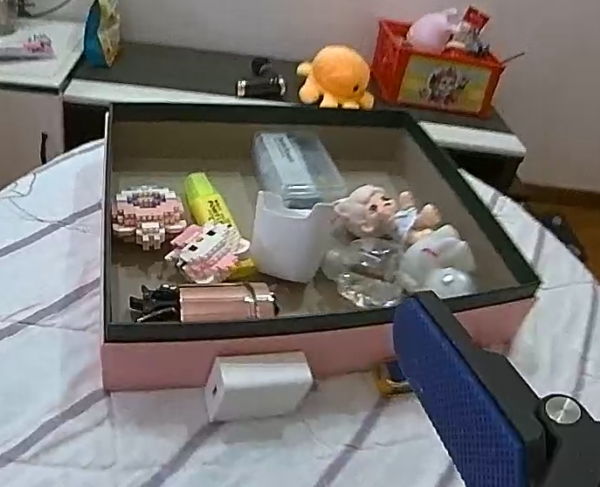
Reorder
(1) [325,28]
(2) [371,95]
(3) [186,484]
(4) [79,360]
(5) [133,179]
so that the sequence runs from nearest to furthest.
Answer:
1. (3) [186,484]
2. (4) [79,360]
3. (5) [133,179]
4. (2) [371,95]
5. (1) [325,28]

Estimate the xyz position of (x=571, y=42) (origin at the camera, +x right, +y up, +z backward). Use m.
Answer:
(0.943, 0.596, -1.545)

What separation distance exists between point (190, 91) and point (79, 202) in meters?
0.883

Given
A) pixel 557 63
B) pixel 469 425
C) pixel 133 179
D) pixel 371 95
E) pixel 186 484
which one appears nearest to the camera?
pixel 469 425

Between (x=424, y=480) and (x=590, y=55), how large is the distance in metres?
1.764

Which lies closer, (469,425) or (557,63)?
(469,425)

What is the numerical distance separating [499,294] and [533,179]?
173.5 centimetres

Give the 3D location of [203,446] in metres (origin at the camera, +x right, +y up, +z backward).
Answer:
(-0.046, -0.111, -0.273)

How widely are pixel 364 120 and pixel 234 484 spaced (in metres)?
0.344

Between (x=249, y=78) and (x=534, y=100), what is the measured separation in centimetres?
101.0

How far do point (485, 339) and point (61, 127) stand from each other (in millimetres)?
1092

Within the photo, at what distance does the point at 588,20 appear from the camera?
4.925 feet

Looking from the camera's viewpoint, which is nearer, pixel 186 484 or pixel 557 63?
pixel 186 484

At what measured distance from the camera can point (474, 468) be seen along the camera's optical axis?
86 millimetres

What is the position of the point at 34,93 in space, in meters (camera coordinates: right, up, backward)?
(-0.595, 0.331, -1.073)

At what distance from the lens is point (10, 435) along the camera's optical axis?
0.789ft

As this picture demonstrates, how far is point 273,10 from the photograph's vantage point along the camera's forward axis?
4.546 ft

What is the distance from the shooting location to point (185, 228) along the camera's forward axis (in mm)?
365

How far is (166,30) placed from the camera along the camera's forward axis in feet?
4.526

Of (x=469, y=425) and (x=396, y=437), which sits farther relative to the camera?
(x=396, y=437)

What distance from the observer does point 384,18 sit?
4.723 feet

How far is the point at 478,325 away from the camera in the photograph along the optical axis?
342 millimetres

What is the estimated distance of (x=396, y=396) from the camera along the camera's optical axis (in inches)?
12.90
